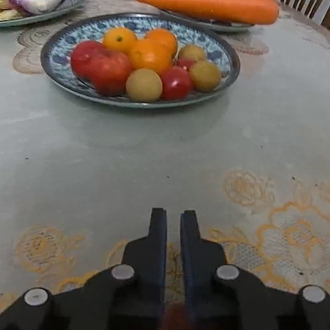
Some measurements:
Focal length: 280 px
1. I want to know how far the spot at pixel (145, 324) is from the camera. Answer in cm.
approximately 6.7 cm
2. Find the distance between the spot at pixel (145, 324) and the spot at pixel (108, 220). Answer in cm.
approximately 7.7 cm
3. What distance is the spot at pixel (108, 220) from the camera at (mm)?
approximately 139 mm
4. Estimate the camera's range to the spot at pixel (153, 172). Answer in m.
approximately 0.164 m
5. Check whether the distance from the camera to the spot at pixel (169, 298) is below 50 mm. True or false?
false
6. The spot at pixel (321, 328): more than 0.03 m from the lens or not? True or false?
true
